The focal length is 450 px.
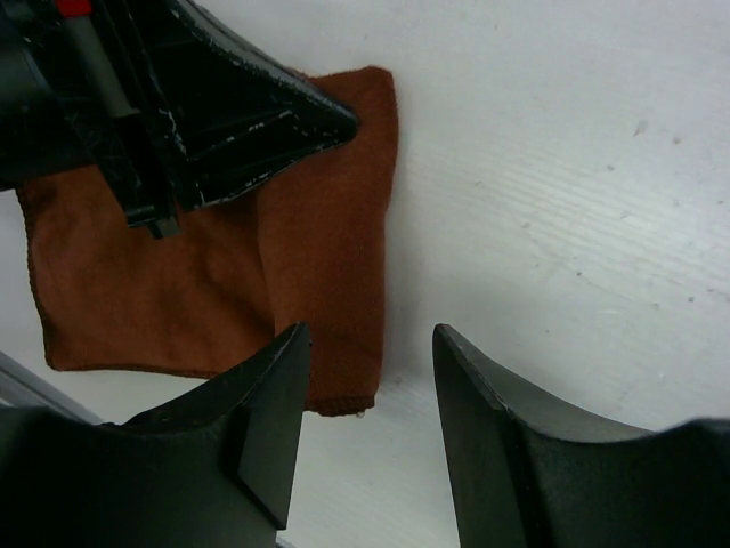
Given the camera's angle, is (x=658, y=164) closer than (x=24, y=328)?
Yes

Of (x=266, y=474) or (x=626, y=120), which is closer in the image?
(x=266, y=474)

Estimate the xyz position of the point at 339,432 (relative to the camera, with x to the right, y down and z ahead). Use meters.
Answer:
(-0.019, 0.080, 0.238)

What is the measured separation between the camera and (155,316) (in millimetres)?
245

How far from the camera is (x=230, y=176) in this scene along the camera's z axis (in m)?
0.19

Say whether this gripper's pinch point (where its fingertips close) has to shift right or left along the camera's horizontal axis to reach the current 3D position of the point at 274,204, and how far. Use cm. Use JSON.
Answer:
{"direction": "left", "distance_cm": 4.5}

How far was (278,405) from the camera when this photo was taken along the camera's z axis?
0.10 metres

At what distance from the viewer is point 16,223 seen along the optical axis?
0.29 m

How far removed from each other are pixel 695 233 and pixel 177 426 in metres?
0.21

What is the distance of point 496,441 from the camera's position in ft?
0.24

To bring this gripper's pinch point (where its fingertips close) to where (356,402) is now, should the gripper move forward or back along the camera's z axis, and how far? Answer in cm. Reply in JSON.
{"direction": "forward", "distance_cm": 4.6}

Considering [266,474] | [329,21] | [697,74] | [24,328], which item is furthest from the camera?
[24,328]

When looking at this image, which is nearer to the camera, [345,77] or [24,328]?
[345,77]

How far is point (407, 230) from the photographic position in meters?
0.22

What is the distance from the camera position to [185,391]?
0.26 meters

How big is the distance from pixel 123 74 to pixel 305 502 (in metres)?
0.22

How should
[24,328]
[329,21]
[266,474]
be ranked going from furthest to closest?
[24,328] > [329,21] > [266,474]

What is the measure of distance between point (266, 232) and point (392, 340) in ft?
0.27

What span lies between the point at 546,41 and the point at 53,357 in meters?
0.33

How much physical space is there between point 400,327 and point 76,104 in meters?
0.16

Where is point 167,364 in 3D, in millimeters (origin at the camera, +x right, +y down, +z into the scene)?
(-117, 47, 252)

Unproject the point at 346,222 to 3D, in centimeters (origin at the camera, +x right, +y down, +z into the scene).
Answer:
(-1.3, -2.7, 20.2)

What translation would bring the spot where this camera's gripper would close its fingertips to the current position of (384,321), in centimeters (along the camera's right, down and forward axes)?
(0.6, 0.1, 6.0)

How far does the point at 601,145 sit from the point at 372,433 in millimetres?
176

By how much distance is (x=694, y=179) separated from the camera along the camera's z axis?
0.618 feet

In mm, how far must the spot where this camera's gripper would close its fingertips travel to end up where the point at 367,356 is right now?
53

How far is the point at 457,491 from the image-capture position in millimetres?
110
